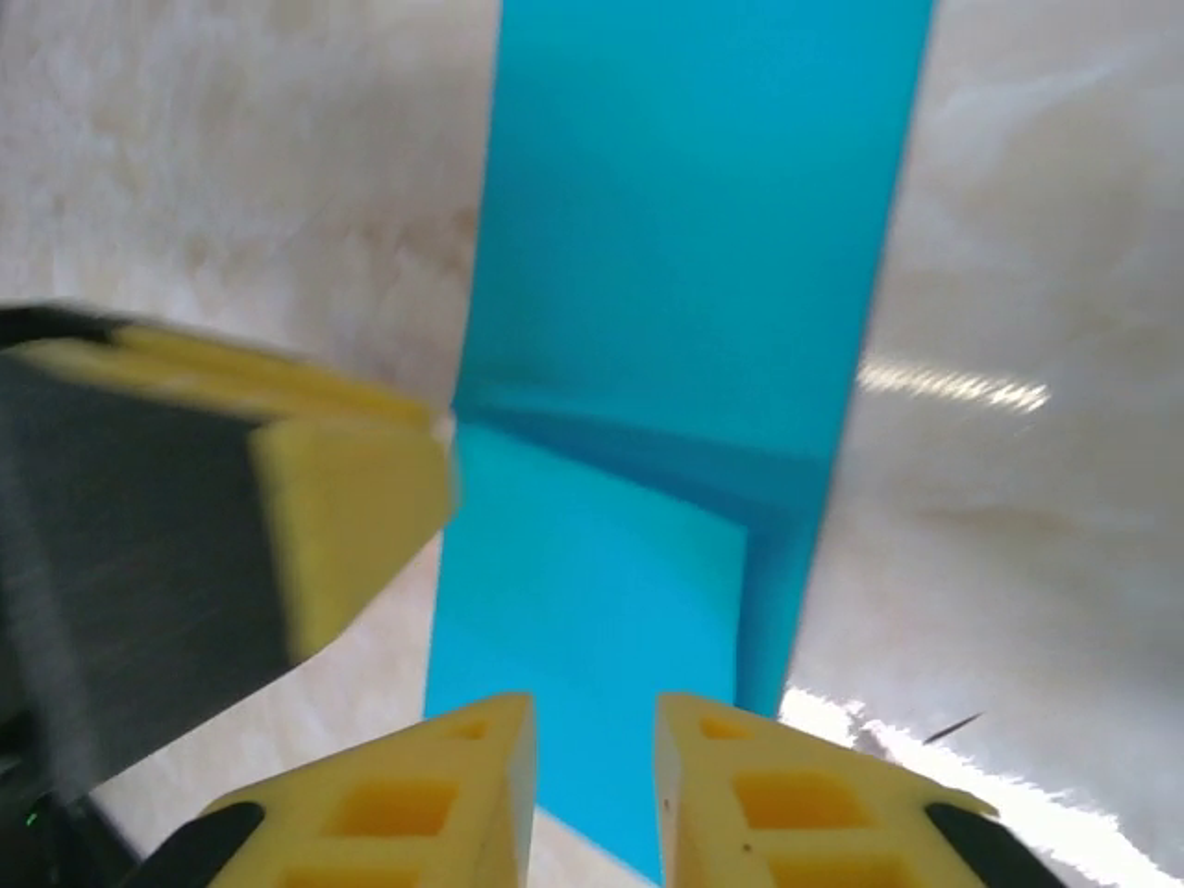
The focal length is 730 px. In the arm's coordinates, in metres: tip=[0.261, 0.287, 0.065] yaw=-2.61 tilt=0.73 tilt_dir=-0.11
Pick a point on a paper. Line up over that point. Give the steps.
Paper: pixel (703, 241)
Spot straight below the gripper: (766, 625)
Offset right in the picture ≈ -0.013 m
Offset up in the picture ≈ 0.075 m
Picture right, in the arm's axes = (cos(yaw), sin(yaw)) = (cos(-2.61), sin(-2.61)) = (-0.862, -0.507)
Picture up, in the arm's axes = (-sin(yaw), cos(yaw)) = (0.507, -0.862)
Move = offset right · picture right + offset up · picture up = -0.013 · (-0.862, -0.507) + 0.075 · (0.507, -0.862) = (0.049, -0.058) m
Goal = tip + move = (0.261, 0.287) + (0.049, -0.058) = (0.310, 0.229) m
Distance to move = √(0.049² + (-0.058)²) = 0.076 m
Lined up before moving (within 0.02 m)? 0.076 ≥ 0.02, so no
